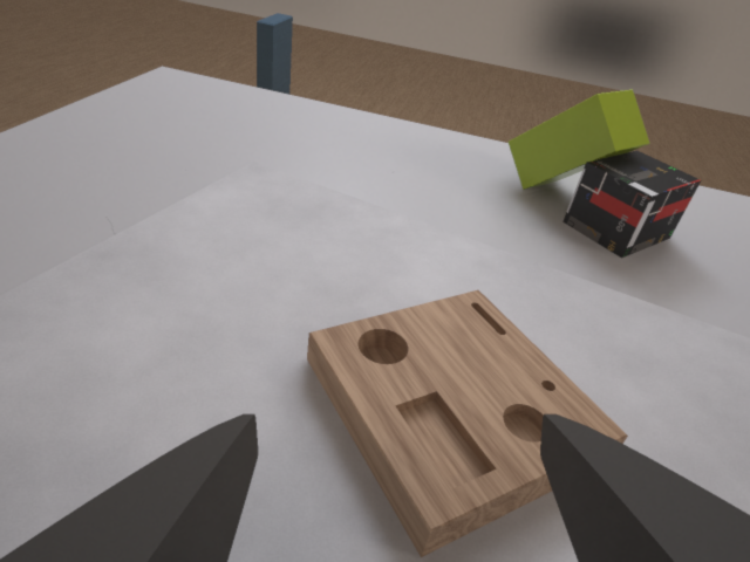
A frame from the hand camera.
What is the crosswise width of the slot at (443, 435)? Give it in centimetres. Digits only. 2
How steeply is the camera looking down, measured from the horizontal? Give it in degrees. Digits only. 36
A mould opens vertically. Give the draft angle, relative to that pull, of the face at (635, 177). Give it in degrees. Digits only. 90
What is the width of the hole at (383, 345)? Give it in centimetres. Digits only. 2
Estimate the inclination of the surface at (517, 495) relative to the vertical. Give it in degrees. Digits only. 1
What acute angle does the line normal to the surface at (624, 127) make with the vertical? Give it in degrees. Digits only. 46
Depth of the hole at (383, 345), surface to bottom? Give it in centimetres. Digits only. 1
